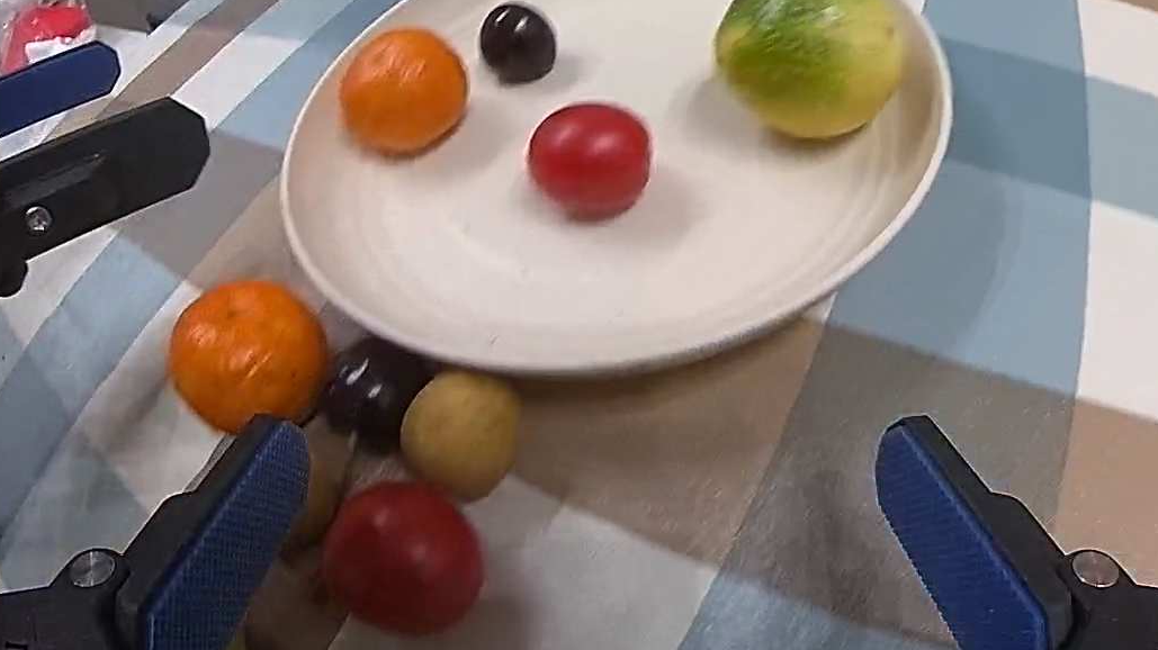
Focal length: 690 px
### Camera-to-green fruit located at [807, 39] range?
0.180 m

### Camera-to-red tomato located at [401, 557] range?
0.126 m

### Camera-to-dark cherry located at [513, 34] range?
0.247 m

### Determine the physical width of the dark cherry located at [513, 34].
0.028 m

